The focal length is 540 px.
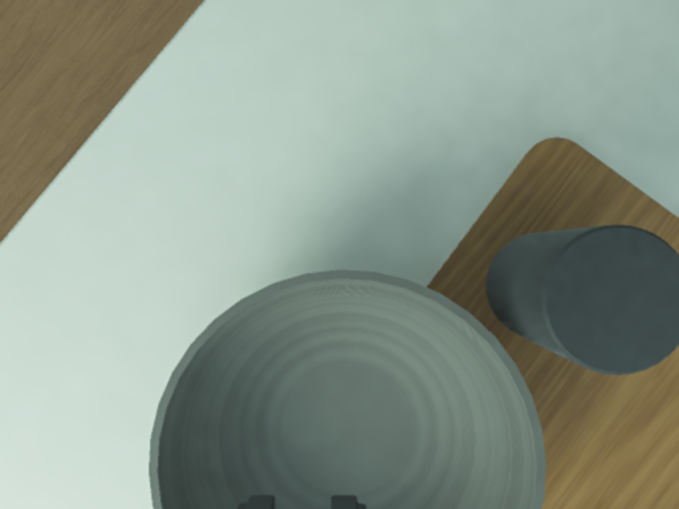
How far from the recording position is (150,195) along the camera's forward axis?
0.225 m

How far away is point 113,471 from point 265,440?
0.067 meters

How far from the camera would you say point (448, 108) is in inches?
8.72

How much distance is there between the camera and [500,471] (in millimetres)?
194

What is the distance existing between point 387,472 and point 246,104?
160mm

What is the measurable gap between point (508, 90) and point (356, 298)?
107 millimetres

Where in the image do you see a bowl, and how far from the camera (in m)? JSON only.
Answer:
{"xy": [346, 404], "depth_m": 0.216}

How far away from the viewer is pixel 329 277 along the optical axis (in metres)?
0.178

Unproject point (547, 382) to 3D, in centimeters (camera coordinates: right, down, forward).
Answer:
(8.3, 5.1, 21.8)

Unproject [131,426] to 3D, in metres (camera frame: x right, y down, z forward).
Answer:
(-0.086, 0.071, 0.225)

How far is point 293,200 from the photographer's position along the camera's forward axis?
22.3 cm

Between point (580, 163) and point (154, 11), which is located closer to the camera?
point (580, 163)

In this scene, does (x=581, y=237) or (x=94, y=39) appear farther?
(x=94, y=39)

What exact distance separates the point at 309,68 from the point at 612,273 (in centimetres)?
14.0

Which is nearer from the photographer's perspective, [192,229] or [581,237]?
[581,237]

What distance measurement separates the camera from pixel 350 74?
0.730ft

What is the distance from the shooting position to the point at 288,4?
0.731 ft

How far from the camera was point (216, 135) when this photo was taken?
224mm

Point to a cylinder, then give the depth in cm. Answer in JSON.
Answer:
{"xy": [590, 294], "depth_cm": 15.2}
